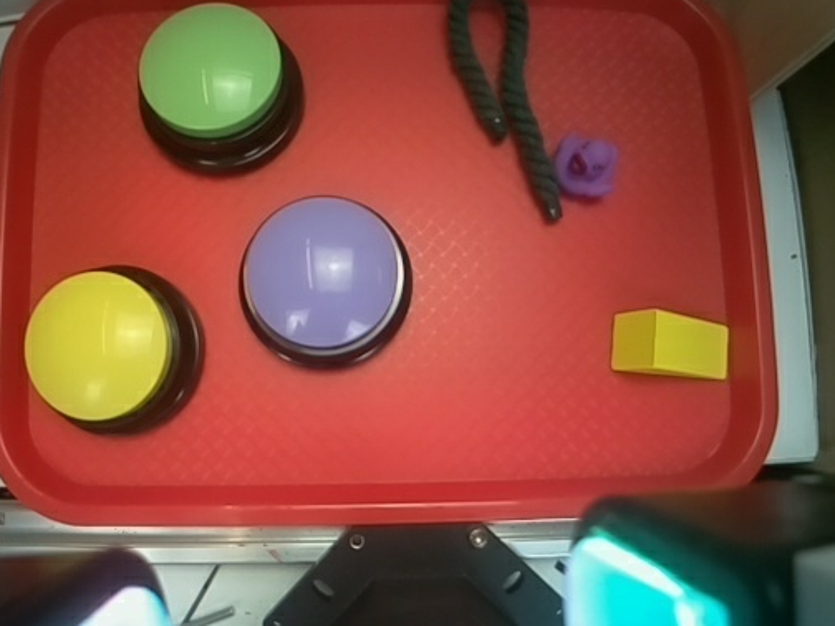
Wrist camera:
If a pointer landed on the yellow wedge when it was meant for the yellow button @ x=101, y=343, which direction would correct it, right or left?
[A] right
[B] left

B

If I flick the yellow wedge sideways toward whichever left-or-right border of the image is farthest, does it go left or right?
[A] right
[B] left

B

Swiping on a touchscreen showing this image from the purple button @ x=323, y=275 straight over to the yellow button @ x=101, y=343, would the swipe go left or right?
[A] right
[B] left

B

